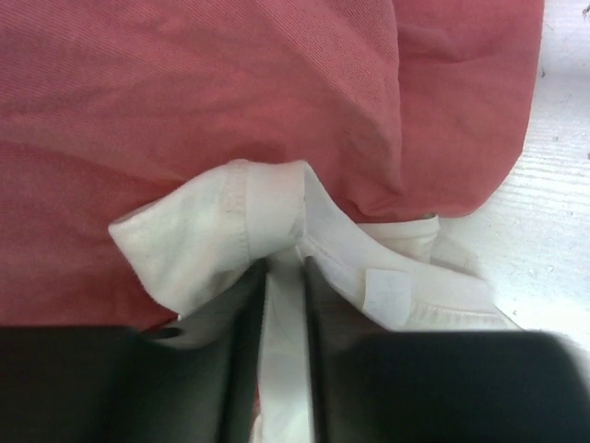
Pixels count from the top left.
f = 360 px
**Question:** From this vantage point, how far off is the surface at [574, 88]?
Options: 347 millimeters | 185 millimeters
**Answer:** 185 millimeters

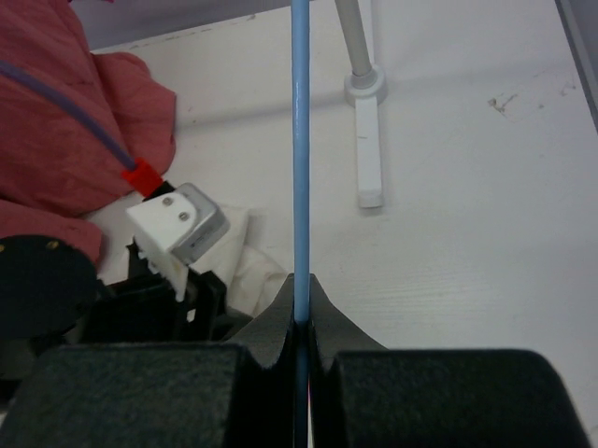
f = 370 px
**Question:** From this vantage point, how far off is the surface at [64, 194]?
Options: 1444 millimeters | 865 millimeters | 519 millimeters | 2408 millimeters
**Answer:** 519 millimeters

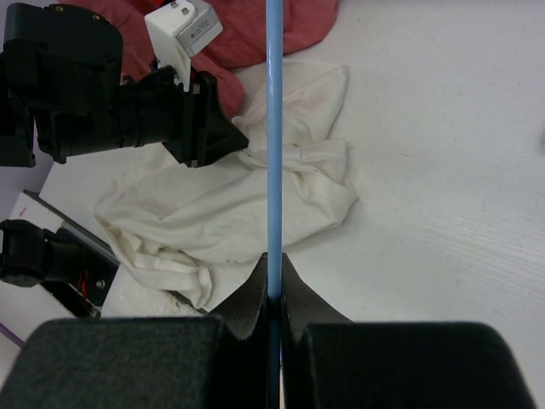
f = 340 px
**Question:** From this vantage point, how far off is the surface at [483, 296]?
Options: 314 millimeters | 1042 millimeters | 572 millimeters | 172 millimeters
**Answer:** 314 millimeters

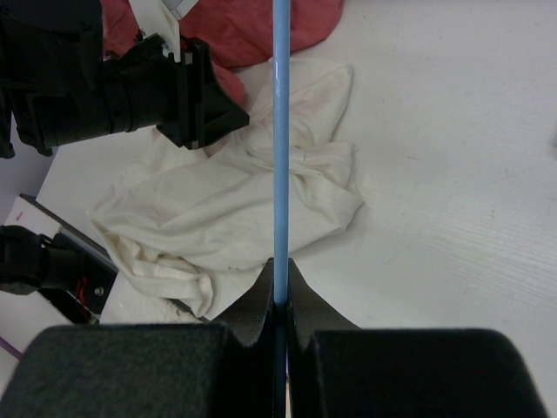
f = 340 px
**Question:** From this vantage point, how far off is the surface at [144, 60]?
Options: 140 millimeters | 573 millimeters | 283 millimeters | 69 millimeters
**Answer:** 283 millimeters

